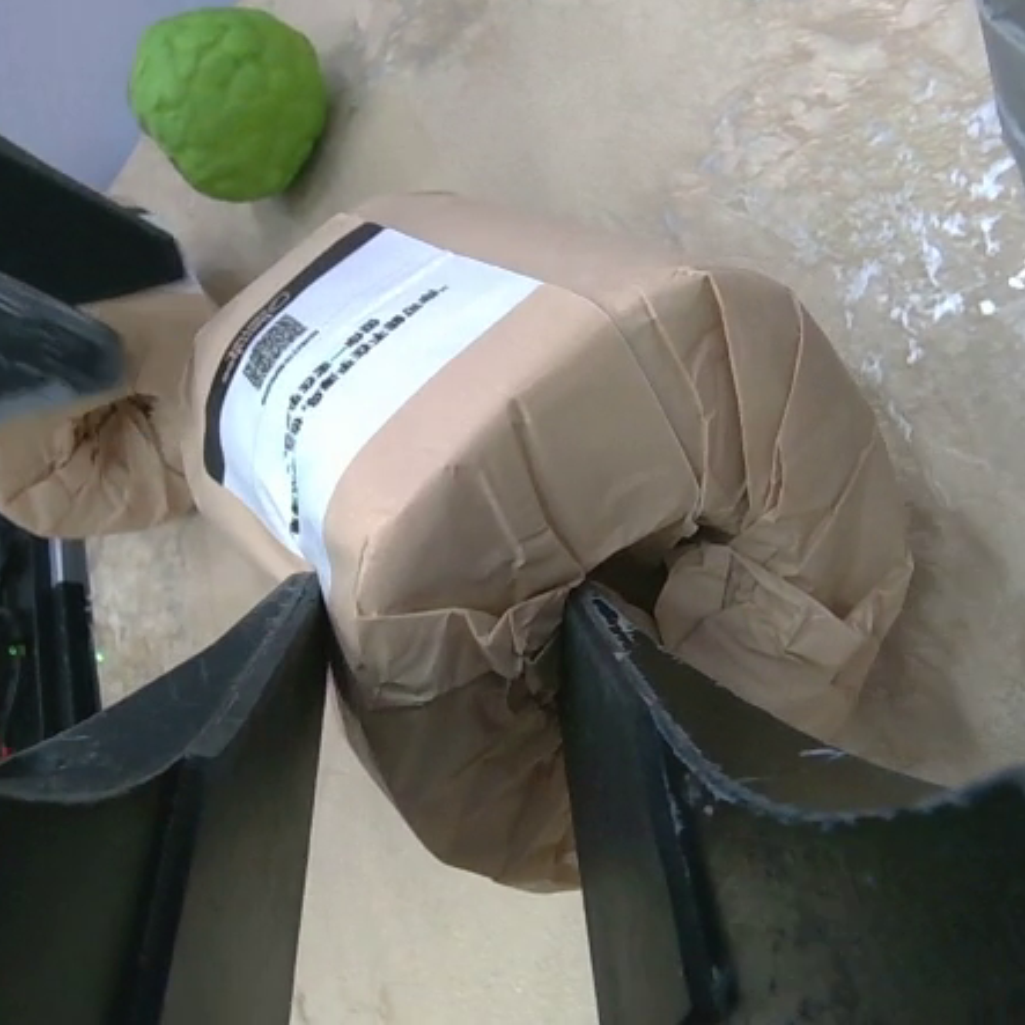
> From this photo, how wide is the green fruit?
Roughly 7.4 centimetres.
